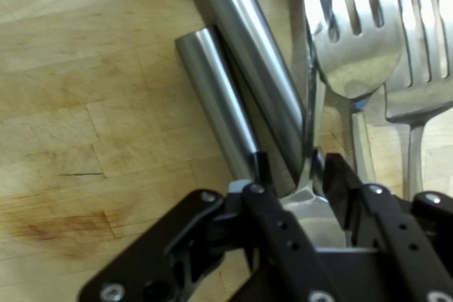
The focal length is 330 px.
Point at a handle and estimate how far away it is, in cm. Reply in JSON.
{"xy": [200, 53], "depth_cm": 15.3}
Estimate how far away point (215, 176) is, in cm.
20.5
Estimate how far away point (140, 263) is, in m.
0.088
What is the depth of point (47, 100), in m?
0.177
